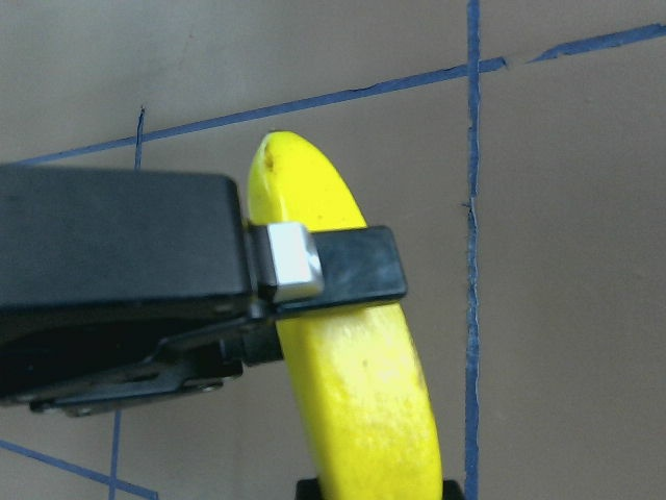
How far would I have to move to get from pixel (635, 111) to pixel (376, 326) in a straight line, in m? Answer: 0.295 meters.
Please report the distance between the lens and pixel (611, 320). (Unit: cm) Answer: 31.8 centimeters.
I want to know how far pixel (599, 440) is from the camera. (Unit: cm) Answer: 31.4 centimeters.
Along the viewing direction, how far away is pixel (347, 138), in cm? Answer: 43.6 centimeters.
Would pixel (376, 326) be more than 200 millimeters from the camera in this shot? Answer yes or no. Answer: No.
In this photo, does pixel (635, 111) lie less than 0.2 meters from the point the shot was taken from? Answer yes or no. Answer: No.
